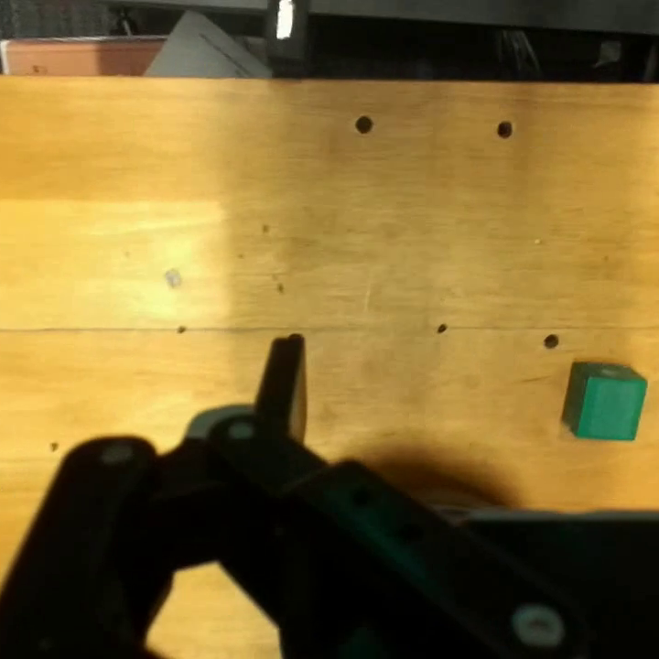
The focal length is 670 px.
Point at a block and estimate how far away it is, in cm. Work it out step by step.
Pixel: (610, 403)
Edge pixels: (597, 439), (611, 362)
Span in pixels = √((611 − 597)² + (439 − 362)²) = 78 px
Physical span ≈ 4.7 cm
Depth = focal length × physical span ÷ span in pixels = 670 × 4.7 ÷ 78 = 40.4 cm
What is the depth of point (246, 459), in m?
0.11
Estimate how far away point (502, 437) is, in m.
0.42
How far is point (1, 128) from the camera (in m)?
0.38
